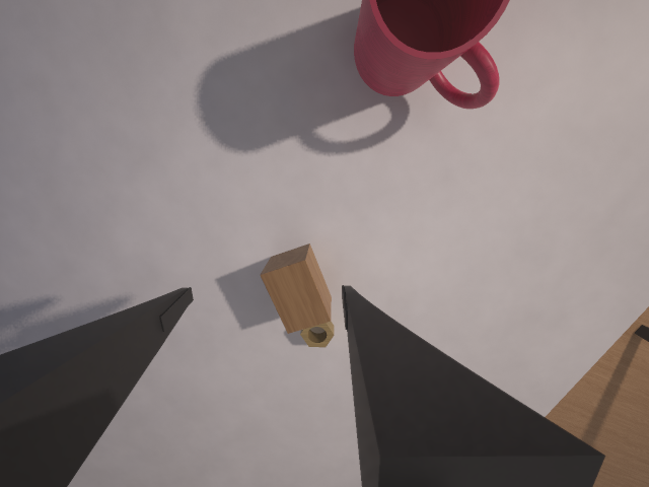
What's farther from the viewpoint: the nut at column 319, row 337 or the mug at column 429, row 35?
a. the nut
b. the mug
a
Compared with the point at column 268, row 46, is the point at column 200, row 335 closer to the camera?
a. No
b. Yes
a
how far away is the point at column 432, row 124 from the camera in this shot
a. 120 mm
b. 245 mm
b
What depth would a depth sensor at the camera report for the block at column 297, row 288?
a. 250 mm
b. 621 mm
c. 394 mm
a
What's the depth to the point at column 280, row 242?
a. 286 mm
b. 701 mm
c. 448 mm
d. 183 mm
a
Could you check if the point at column 265, row 195 is closer to the camera than 200 mm?
a. Yes
b. No
b
Find the distance between the point at column 572, row 55 and the camera.
a. 146 mm
b. 226 mm
c. 350 mm
b
